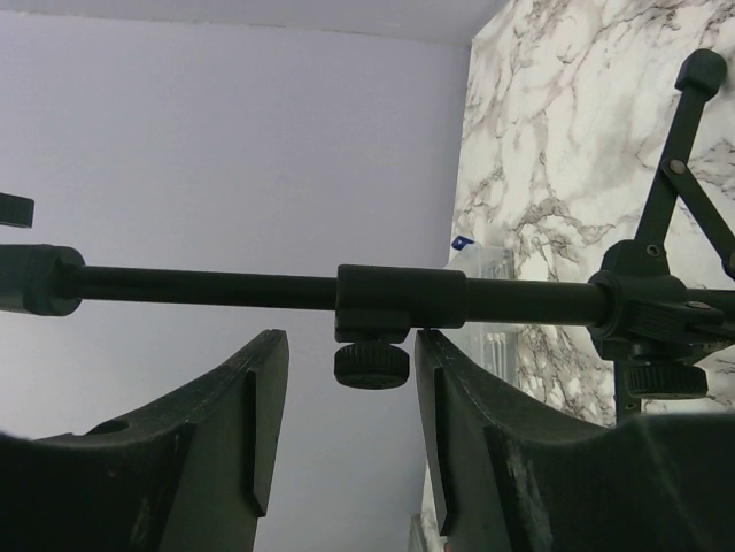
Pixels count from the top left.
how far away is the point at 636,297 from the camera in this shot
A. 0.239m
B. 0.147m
B
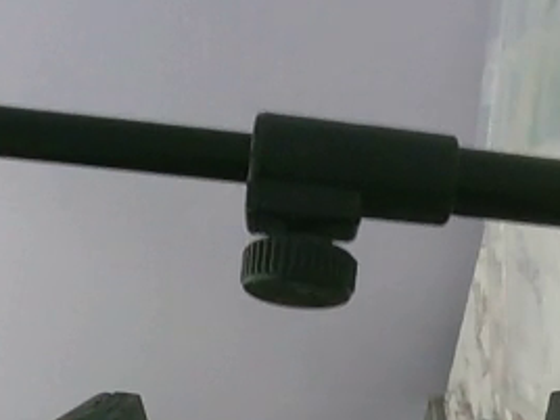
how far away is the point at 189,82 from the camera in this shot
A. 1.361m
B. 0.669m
B
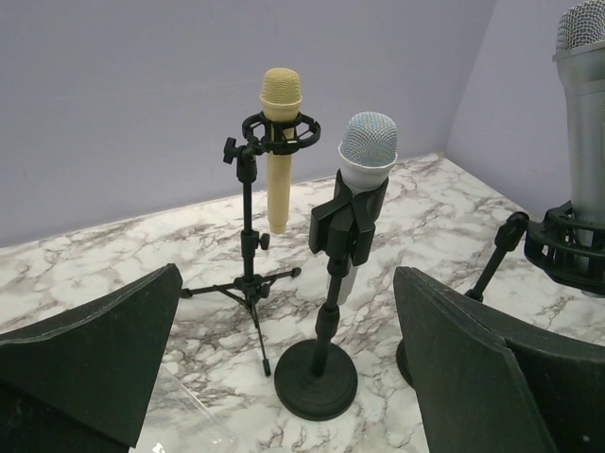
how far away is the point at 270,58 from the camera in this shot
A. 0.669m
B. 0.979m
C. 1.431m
A
